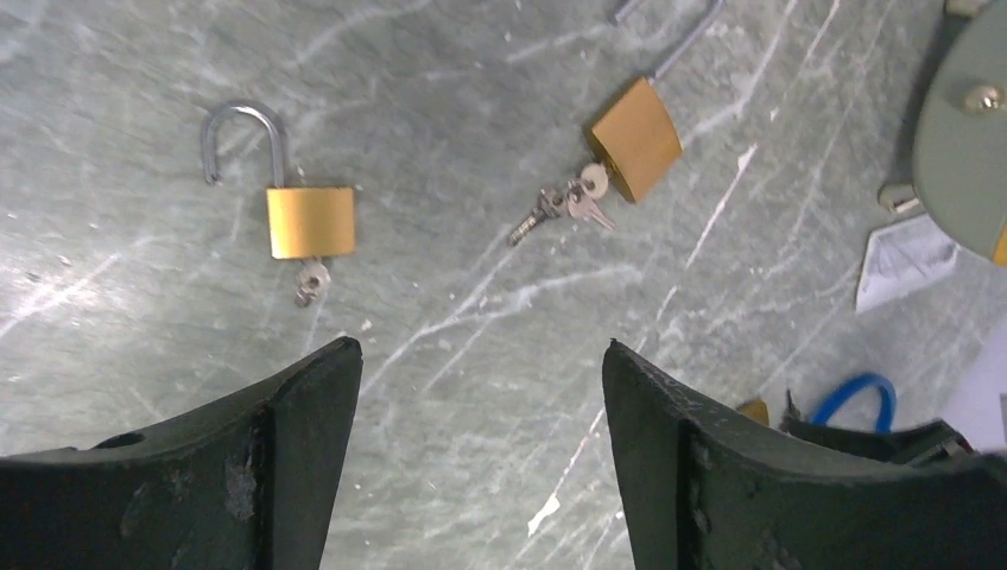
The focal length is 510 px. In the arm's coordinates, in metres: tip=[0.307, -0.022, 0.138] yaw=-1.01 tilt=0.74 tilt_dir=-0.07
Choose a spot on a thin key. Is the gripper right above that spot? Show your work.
Thin key: at (586, 210)
Where the gripper would land: (368, 252)
Offset right in the picture ≈ 0.130 m
Offset up in the picture ≈ 0.013 m
Picture right, in the arm's axes = (cos(yaw), sin(yaw)) = (cos(-1.01), sin(-1.01)) = (0.532, -0.847)
Picture up, in the arm's axes = (-sin(yaw), cos(yaw)) = (0.847, 0.532)
Move = offset right × picture right + offset up × picture up = 0.130 × (0.532, -0.847) + 0.013 × (0.847, 0.532) = (0.080, -0.103) m
Target = tip + move = (0.307, -0.022) + (0.080, -0.103) = (0.387, -0.125) m
Length of the move = √(0.080² + (-0.103)²) = 0.130 m
Lined up (within 0.02 m)? 0.130 ≥ 0.02, so no
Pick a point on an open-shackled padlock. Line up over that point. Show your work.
Open-shackled padlock: at (312, 234)
Where the gripper would land: (368, 252)
Offset right in the picture ≈ -0.027 m
Offset up in the picture ≈ 0.013 m
Picture right, in the arm's axes = (cos(yaw), sin(yaw)) = (cos(-1.01), sin(-1.01)) = (0.532, -0.847)
Picture up, in the arm's axes = (-sin(yaw), cos(yaw)) = (0.847, 0.532)
Move = offset right × picture right + offset up × picture up = -0.027 × (0.532, -0.847) + 0.013 × (0.847, 0.532) = (-0.003, 0.030) m
Target = tip + move = (0.307, -0.022) + (-0.003, 0.030) = (0.304, 0.008) m
Length of the move = √((-0.003)² + 0.030²) = 0.030 m
Lined up to begin with (within 0.02 m)? 0.030 ≥ 0.02, so no
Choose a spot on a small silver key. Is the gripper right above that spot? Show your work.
Small silver key: at (550, 208)
Where the gripper would land: (368, 252)
Offset right in the picture ≈ 0.104 m
Offset up in the picture ≈ 0.016 m
Picture right, in the arm's axes = (cos(yaw), sin(yaw)) = (cos(-1.01), sin(-1.01)) = (0.532, -0.847)
Picture up, in the arm's axes = (-sin(yaw), cos(yaw)) = (0.847, 0.532)
Move = offset right × picture right + offset up × picture up = 0.104 × (0.532, -0.847) + 0.016 × (0.847, 0.532) = (0.069, -0.080) m
Target = tip + move = (0.307, -0.022) + (0.069, -0.080) = (0.376, -0.102) m
Length of the move = √(0.069² + (-0.080)²) = 0.106 m
Lined up (within 0.02 m)? 0.106 ≥ 0.02, so no
